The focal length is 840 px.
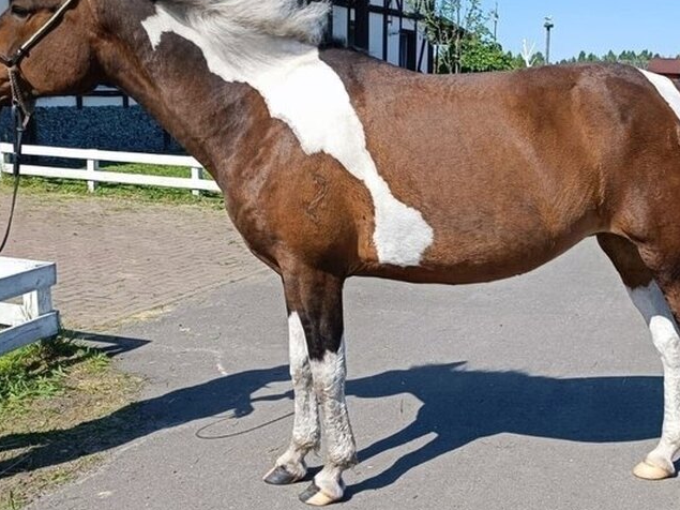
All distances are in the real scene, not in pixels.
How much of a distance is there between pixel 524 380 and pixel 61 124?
1335 centimetres

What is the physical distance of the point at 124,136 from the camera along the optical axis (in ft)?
58.5

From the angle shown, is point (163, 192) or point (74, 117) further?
point (74, 117)

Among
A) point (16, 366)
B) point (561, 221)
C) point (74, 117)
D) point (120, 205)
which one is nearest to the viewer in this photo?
point (561, 221)

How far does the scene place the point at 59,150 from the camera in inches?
536

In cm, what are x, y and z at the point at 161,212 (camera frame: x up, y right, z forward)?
(59, -247, 1219)

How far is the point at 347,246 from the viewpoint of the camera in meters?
3.54

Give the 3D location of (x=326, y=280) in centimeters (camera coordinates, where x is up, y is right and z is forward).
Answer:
(-11, -5, 355)

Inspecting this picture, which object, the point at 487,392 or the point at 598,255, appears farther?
the point at 598,255

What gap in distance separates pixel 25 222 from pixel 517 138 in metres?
8.99

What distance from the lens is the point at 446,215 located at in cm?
348

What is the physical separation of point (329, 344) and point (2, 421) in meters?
2.03

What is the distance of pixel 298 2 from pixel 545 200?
4.53 ft

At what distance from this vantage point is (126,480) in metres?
3.89

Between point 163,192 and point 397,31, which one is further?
point 397,31

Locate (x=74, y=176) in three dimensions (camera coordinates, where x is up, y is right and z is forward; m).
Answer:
(1.23, -4.12, 13.85)

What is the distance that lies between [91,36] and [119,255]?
580 centimetres

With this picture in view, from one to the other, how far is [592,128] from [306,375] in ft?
5.49

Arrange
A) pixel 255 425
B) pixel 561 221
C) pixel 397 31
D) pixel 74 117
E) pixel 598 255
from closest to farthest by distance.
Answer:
pixel 561 221
pixel 255 425
pixel 598 255
pixel 74 117
pixel 397 31

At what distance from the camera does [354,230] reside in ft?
11.6

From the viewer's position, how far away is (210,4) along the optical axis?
3.62 m

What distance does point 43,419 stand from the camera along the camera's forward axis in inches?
183

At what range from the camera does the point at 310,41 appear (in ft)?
12.2
